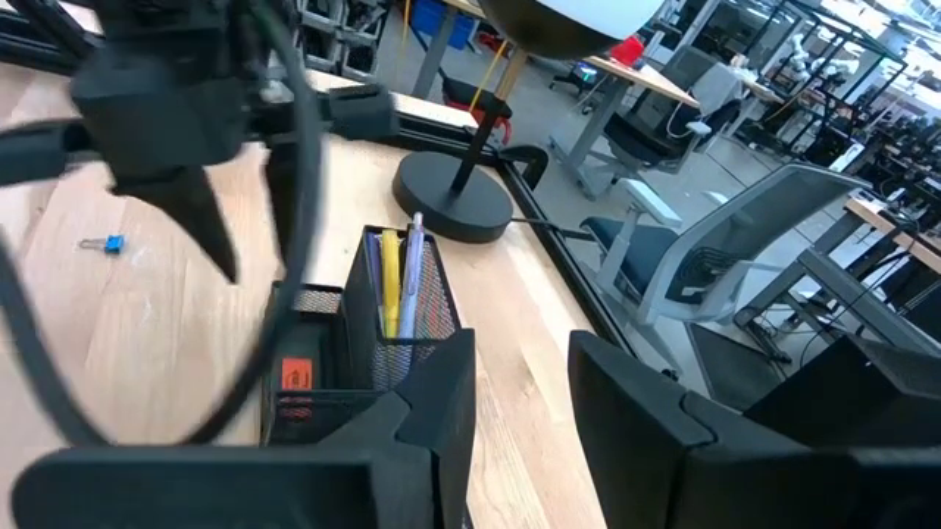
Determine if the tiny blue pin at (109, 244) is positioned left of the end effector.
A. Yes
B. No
A
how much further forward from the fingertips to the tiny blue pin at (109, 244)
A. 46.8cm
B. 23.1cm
B
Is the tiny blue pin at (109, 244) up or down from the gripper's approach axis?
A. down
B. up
A
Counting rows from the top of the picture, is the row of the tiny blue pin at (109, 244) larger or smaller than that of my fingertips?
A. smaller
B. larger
A
